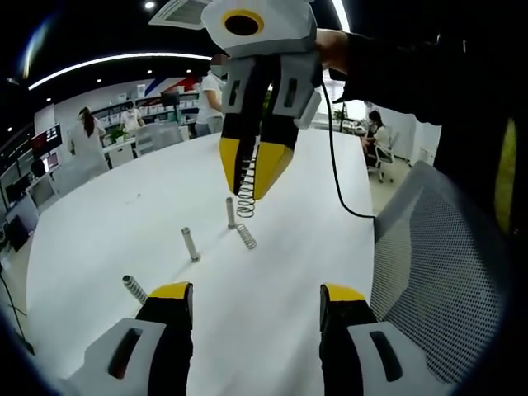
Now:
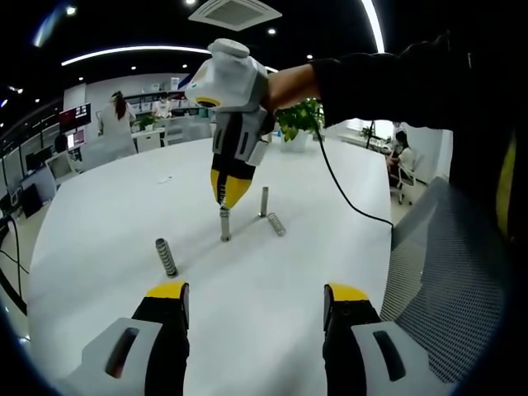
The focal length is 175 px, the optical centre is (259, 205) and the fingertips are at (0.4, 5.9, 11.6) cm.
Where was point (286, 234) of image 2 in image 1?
[257, 245]
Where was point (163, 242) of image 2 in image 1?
[129, 278]
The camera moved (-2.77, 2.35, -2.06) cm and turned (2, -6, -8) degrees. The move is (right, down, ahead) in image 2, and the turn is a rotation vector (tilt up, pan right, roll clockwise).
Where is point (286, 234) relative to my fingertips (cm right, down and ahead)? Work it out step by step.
In image 1: (257, 245)
Lens distortion: small
With the camera's turn undone = (257, 245) rotated by (-2, 6, 8) degrees = (269, 252)
Parallax in y = 252 - 234 = 18 px
Pixels from centre = 252 - 205 = 47 px
Depth = (focal length * move down - pixels from centre * move ahead) / parallax = (175 * 2.35 - 47 * (-2.06)) / 18 = (411.25 - (-96.82)) / 18 = 508.07 / 18 = 28.2 cm
Right of the camera = (x - centre x) * depth / focal length = (286 - 259) * 28.2 / 175 = 4.4 cm
Down from the camera = (y - centre y) * depth / focal length = (234 - 205) * 28.2 / 175 = 4.7 cm
Offset = (right, down, depth) - fingertips = (4.4, 4.7, 28.2) - (0.4, 5.9, 11.6) = (4.0, -1.2, 16.6) cm
Between the fingers? no
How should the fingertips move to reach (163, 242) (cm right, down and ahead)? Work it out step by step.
In image 1: (129, 278)
Lens distortion: too large to triangulate
Depth ≈ 17.0 cm
Right of the camera ≈ -10.6 cm
Down from the camera ≈ 4.1 cm
Offset = (right, down, depth) - fingertips = (-10.6, 4.1, 17.0) - (0.4, 5.9, 11.6) = (-11.0, -1.8, 5.4) cm
Between the fingers? no
